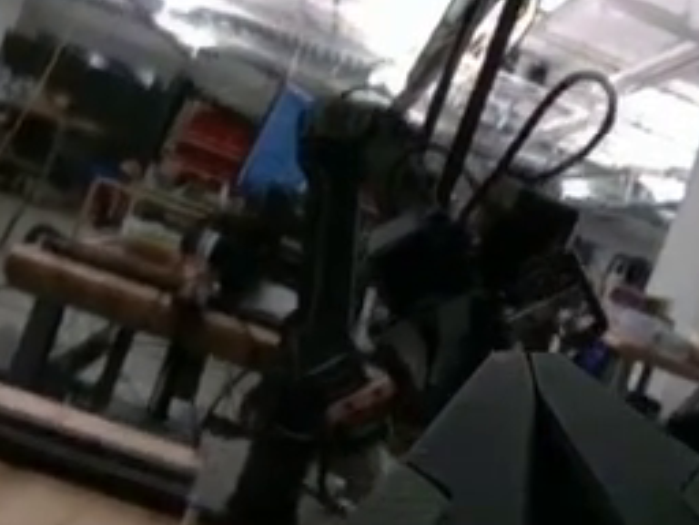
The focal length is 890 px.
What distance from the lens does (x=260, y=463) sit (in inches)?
30.56

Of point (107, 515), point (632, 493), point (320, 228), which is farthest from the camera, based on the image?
point (320, 228)

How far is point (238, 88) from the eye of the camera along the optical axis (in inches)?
215.11

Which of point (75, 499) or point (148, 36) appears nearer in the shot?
point (75, 499)

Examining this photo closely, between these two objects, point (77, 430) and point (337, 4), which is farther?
point (337, 4)

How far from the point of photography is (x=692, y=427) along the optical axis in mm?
795

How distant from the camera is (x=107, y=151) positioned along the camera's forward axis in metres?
5.51

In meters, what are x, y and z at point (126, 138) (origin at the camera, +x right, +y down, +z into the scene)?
(-1.318, -0.751, 5.502)

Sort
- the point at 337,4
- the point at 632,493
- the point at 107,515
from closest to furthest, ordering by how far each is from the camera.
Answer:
the point at 632,493, the point at 107,515, the point at 337,4

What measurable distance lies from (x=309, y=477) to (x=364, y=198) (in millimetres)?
260

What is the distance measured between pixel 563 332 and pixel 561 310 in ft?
0.05

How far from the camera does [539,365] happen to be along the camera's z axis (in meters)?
0.10

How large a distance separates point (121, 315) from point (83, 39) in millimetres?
4034

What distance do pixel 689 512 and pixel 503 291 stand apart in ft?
1.60

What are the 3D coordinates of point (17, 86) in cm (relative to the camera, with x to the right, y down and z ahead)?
(-194.6, -104.9, 547.9)

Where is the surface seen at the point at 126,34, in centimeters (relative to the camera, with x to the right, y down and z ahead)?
(-132.1, -137.7, 548.4)

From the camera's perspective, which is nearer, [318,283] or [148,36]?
[318,283]

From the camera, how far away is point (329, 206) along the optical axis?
2.736 ft

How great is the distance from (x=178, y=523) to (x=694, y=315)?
4.55m

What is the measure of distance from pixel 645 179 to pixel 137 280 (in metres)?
3.83

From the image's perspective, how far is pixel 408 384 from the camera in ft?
1.69

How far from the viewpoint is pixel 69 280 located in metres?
1.87

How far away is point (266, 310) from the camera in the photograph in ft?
6.68
